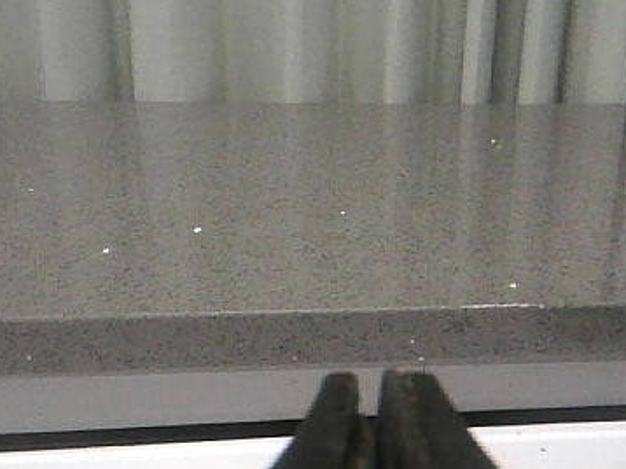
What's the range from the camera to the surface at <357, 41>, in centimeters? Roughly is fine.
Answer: I'd estimate 115 centimeters.
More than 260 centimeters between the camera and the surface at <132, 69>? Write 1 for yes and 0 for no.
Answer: 0
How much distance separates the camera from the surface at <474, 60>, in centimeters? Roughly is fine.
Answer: Its depth is about 114 centimeters.
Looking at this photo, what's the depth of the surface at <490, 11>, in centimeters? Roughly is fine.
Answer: 113 centimeters from the camera.
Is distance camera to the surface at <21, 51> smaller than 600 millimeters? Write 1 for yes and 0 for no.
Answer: 0
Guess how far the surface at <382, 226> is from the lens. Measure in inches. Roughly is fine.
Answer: About 28 inches from the camera.
